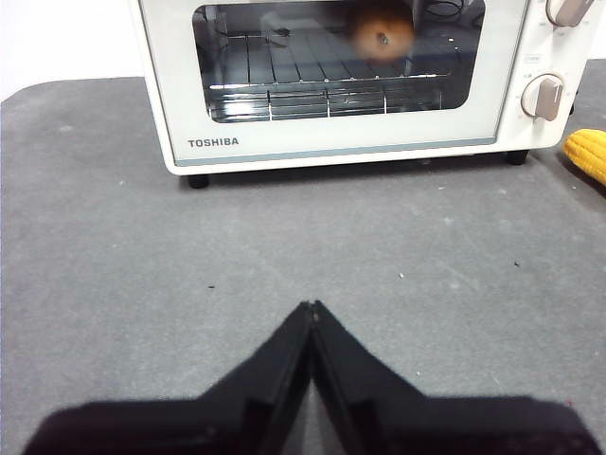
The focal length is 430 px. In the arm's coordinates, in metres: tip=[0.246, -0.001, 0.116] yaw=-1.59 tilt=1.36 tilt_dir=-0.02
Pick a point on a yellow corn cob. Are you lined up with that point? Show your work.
Yellow corn cob: at (585, 144)
Spot straight below the gripper: below the image
Error right in the image ≈ 0.258 m
Error up in the image ≈ 0.295 m
Image right, in the arm's axes = (cos(yaw), sin(yaw)) = (cos(-1.59), sin(-1.59)) = (-0.019, -1.000)
Image up, in the arm's axes = (-sin(yaw), cos(yaw)) = (1.000, -0.019)
Move = error right × image right + error up × image up = 0.258 × (-0.019, -1.000) + 0.295 × (1.000, -0.019) = (0.290, -0.264) m
New position = tip + move = (0.246, -0.001) + (0.290, -0.264) = (0.536, -0.265) m
Length of the move = √(0.290² + (-0.264)²) = 0.392 m
Lined up (within 0.02 m)? 0.392 ≥ 0.02, so no
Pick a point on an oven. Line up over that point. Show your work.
Oven: at (495, 85)
Spot straight below the gripper: below the image
Error right in the image ≈ 0.157 m
Error up in the image ≈ 0.284 m
Image right, in the arm's axes = (cos(yaw), sin(yaw)) = (cos(-1.59), sin(-1.59)) = (-0.019, -1.000)
Image up, in the arm's axes = (-sin(yaw), cos(yaw)) = (1.000, -0.019)
Move = error right × image right + error up × image up = 0.157 × (-0.019, -1.000) + 0.284 × (1.000, -0.019) = (0.281, -0.162) m
New position = tip + move = (0.246, -0.001) + (0.281, -0.162) = (0.527, -0.163) m
Length of the move = √(0.281² + (-0.162)²) = 0.324 m
Lined up before the move (within 0.02 m)? 0.324 ≥ 0.02, so no
